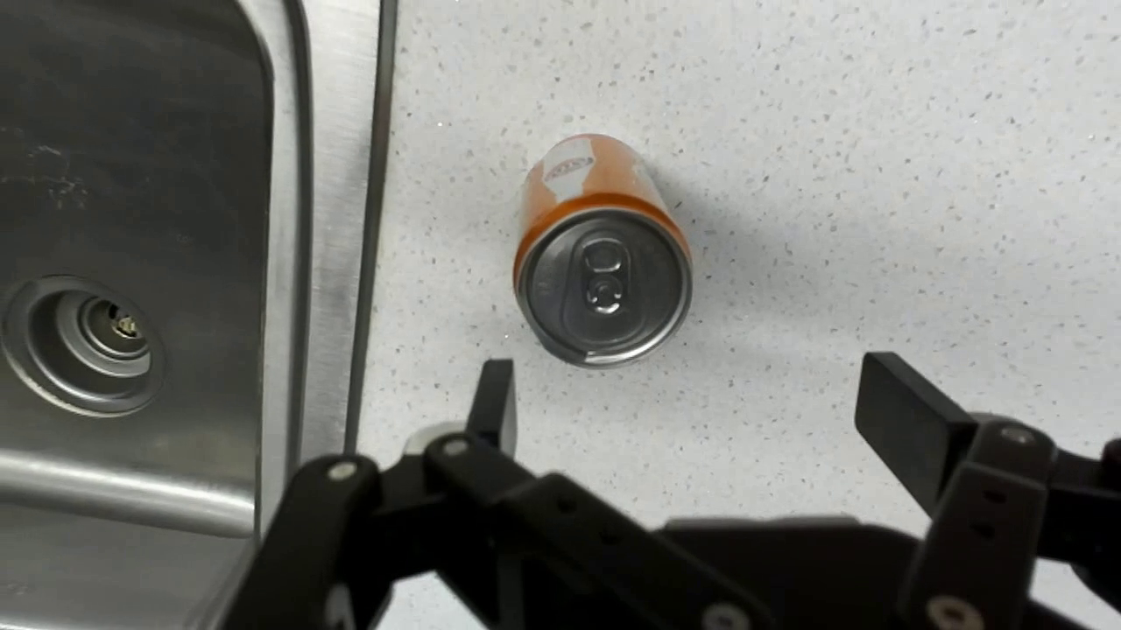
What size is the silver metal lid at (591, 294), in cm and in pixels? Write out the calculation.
Physical size ≈ 5.0 cm
Edge pixels: (535, 329), (677, 244)
Size in the image = √((677 - 535)² + (329 - 244)²) = 165 px
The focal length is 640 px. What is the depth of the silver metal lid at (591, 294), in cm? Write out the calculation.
Distance from the camera = focal length · physical size / size in the image = 640 · 5.0 / 165 = 19.4 cm
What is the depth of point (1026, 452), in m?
0.11
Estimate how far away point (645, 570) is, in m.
0.08
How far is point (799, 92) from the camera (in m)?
0.27
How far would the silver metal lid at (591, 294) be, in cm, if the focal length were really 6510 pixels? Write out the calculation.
Distance from the camera = focal length · physical size / size in the image = 6510 · 5.0 / 165 = 197.3 cm
